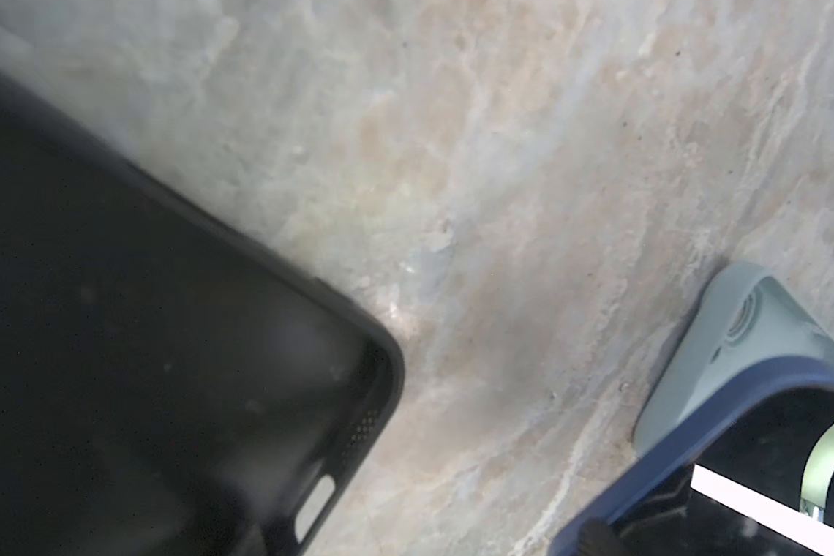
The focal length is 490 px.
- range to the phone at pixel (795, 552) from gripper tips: 6.6 cm
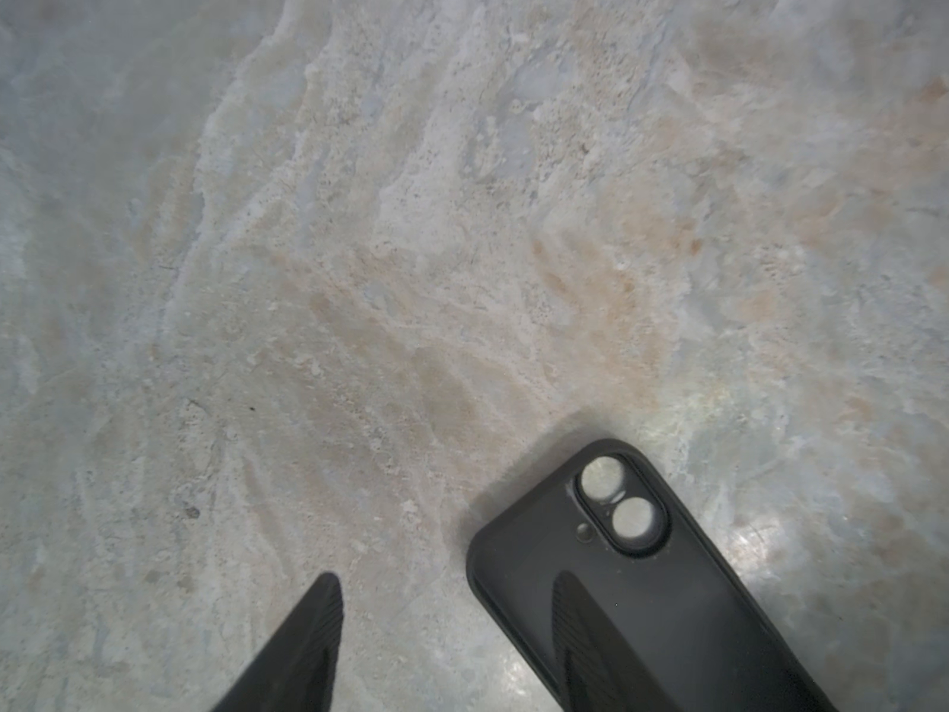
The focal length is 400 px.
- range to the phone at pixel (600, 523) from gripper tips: 7.7 cm
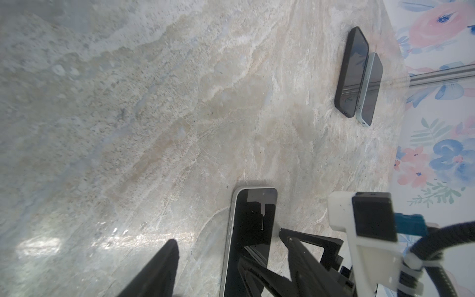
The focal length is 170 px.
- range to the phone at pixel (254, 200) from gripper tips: 11.6 cm
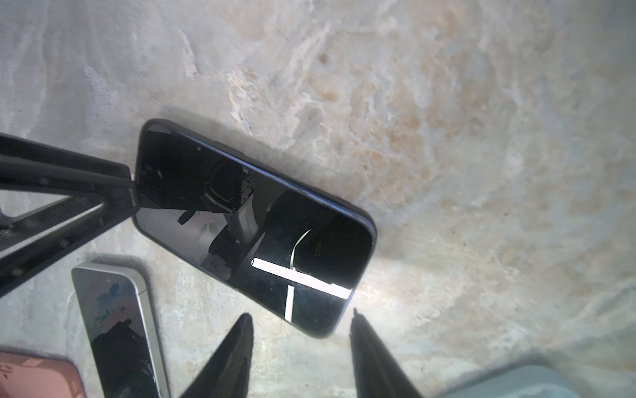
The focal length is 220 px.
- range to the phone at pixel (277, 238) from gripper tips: 4.7 cm
